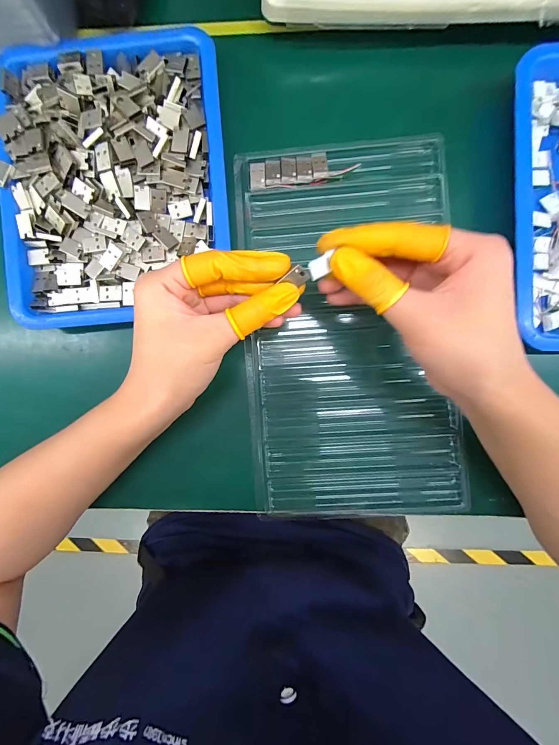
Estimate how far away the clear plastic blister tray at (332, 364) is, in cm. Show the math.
Edges: (339, 144), (366, 514)
True size ≈ 29.6 cm
Size in the image = √((366 − 339)² + (514 − 144)²) = 371 px
Focal length ≈ 320 px
Distance from the camera = focal length × true size ÷ size in the image = 320 × 29.6 ÷ 371 = 25.5 cm
